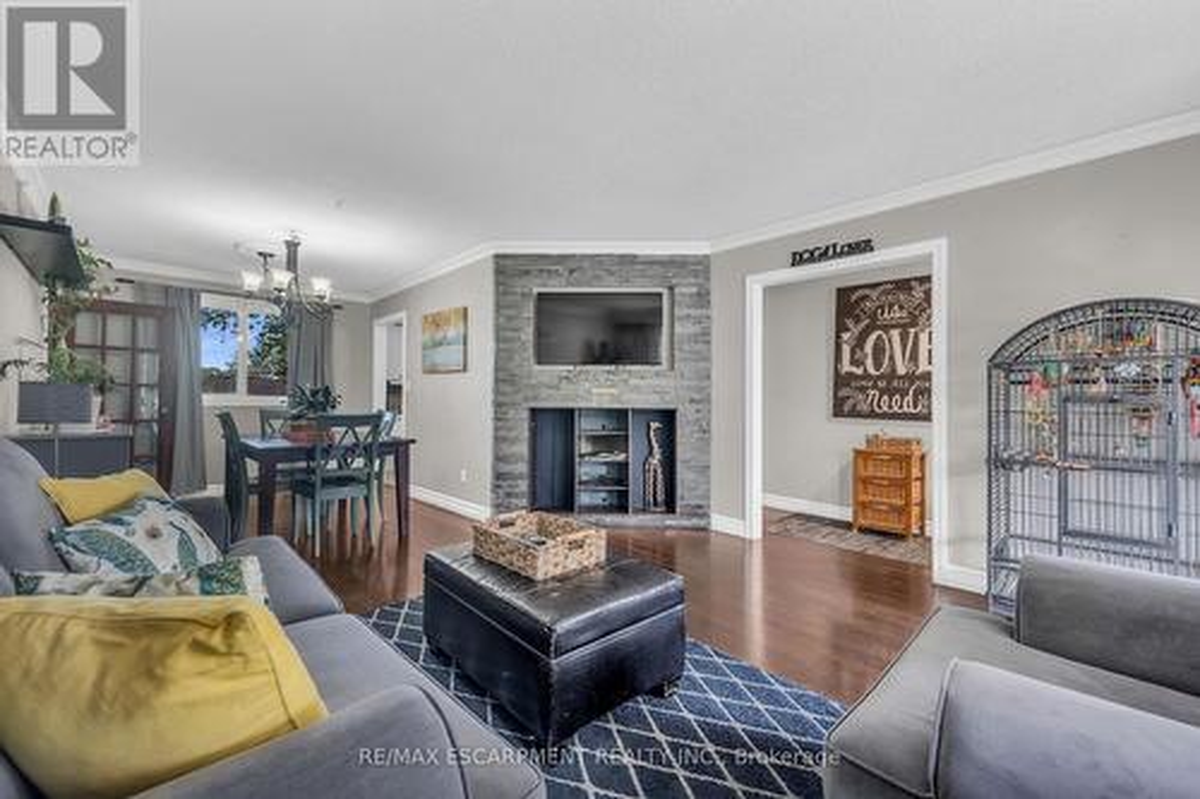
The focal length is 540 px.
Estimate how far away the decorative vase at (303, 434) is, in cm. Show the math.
Edges: (283, 430), (324, 435)
Real size ~ 30.7 cm
Size in the image = sqrt((324 - 283)**2 + (435 - 430)**2) = 41 px
Depth = focal length * real size / size in the image = 540 * 30.7 / 41 = 404.3 cm
